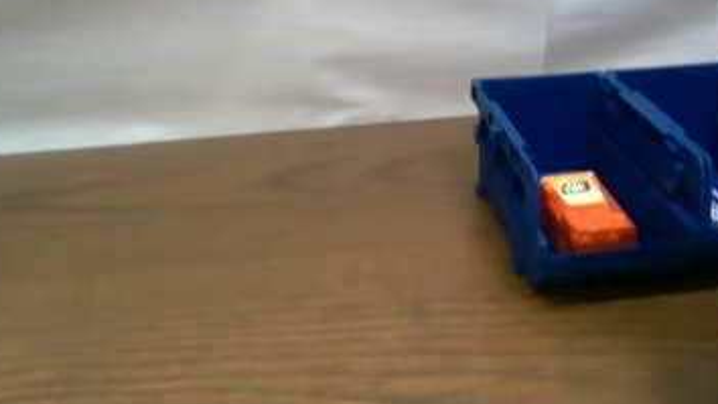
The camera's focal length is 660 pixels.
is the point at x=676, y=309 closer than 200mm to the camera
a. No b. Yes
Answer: a
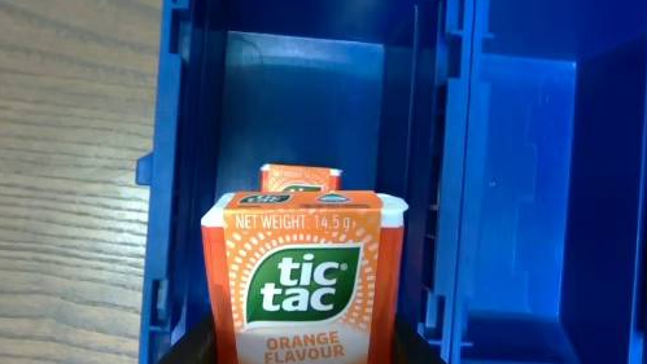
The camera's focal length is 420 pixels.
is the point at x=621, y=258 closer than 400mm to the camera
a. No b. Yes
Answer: b
